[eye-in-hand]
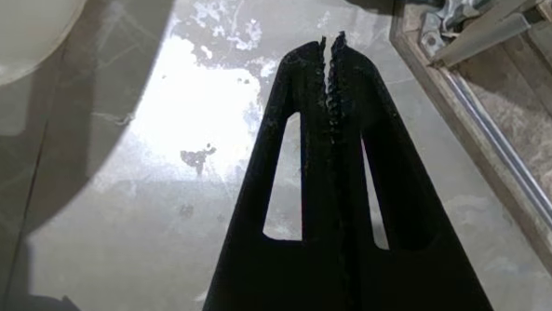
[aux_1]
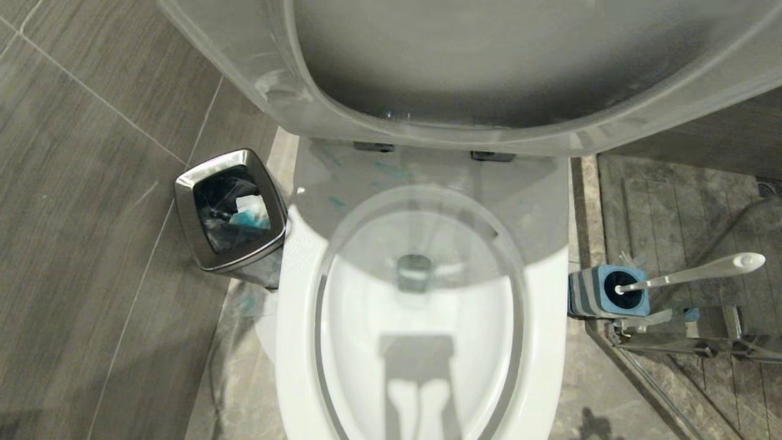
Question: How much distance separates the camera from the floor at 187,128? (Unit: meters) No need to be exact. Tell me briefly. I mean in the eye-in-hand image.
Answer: I'd say 0.59 m.

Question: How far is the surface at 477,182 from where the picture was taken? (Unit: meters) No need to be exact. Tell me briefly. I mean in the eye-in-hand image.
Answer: Maybe 0.60 m.

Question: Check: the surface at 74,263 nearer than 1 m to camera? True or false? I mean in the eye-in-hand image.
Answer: true

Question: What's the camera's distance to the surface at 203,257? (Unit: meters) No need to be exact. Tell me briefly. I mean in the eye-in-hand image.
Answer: 0.59 m or so.

